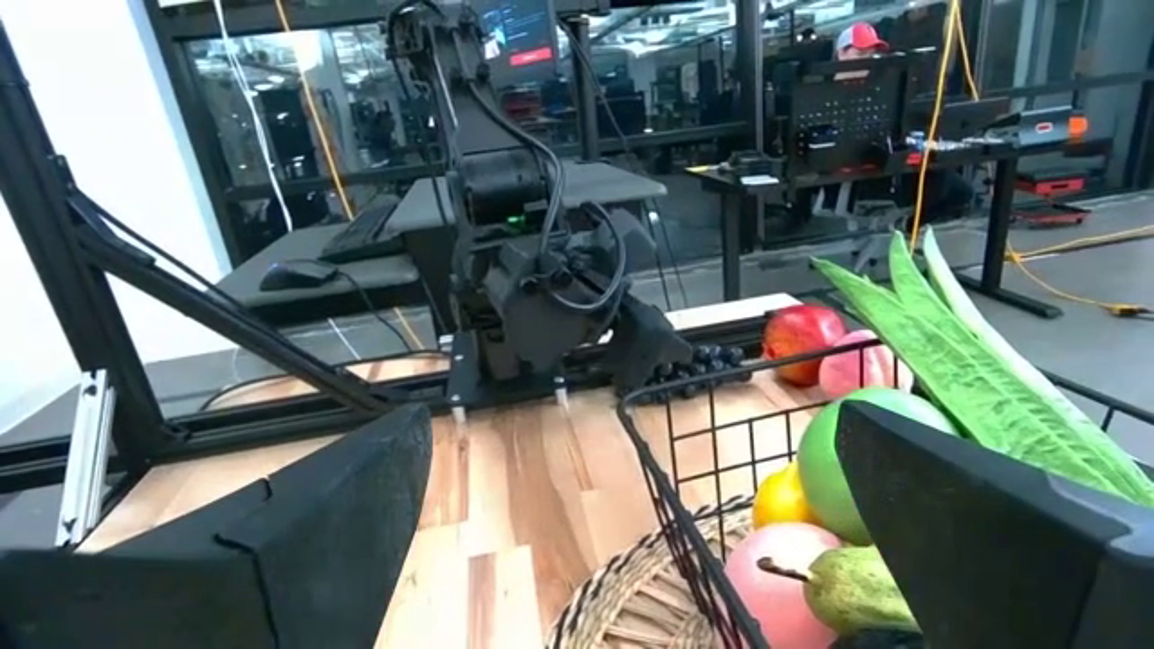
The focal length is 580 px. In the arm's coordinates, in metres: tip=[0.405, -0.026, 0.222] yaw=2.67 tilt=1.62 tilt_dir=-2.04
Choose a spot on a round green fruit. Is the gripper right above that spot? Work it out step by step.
Round green fruit: pixel (823, 478)
Going straight down, the gripper lands: below the image
Error right in the image ≈ 0.090 m
Error up in the image ≈ 0.142 m
Image right, in the arm's axes = (cos(yaw), sin(yaw)) = (cos(2.67), sin(2.67)) = (-0.891, 0.454)
Image up, in the arm's axes = (-sin(yaw), cos(yaw)) = (-0.454, -0.891)
Move = error right · image right + error up · image up = 0.090 · (-0.891, 0.454) + 0.142 · (-0.454, -0.891) = (-0.145, -0.086) m
Goal = tip + move = (0.405, -0.026) + (-0.145, -0.086) = (0.260, -0.112) m
Distance to move = √((-0.145)² + (-0.086)²) = 0.169 m
Lined up (within 0.02 m)? 0.169 ≥ 0.02, so no
